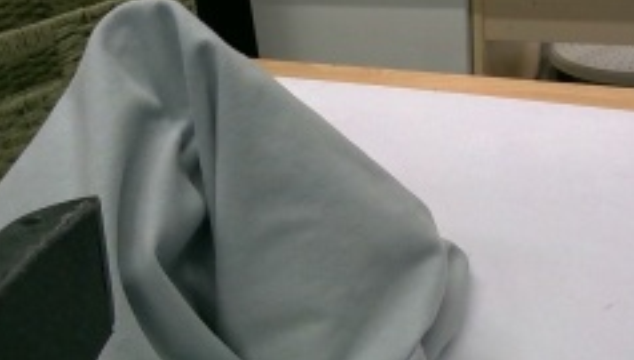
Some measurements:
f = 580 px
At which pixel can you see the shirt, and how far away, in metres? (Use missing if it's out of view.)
238,260, 0.207 m
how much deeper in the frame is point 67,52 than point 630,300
0.194 m.
